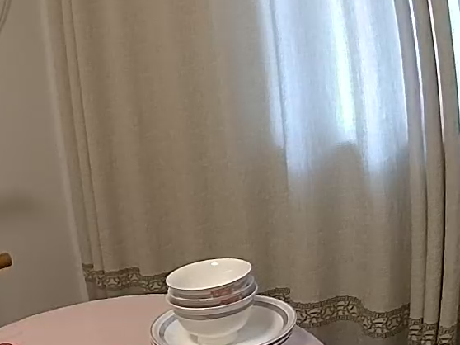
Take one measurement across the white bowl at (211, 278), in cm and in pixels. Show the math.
Actual span ≈ 11.1 cm
Edge pixels: (166, 278), (245, 278)
Span in the image = 245 - 166 = 79 px
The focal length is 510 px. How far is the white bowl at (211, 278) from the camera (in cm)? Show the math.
Distance from the camera = focal length * actual span / span in the image = 510 * 11.1 / 79 = 71.7 cm
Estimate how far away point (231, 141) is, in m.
1.550
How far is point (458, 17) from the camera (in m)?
1.002
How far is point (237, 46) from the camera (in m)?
1.475
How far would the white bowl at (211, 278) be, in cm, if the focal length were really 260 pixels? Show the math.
Distance from the camera = focal length * actual span / span in the image = 260 * 11.1 / 79 = 36.5 cm
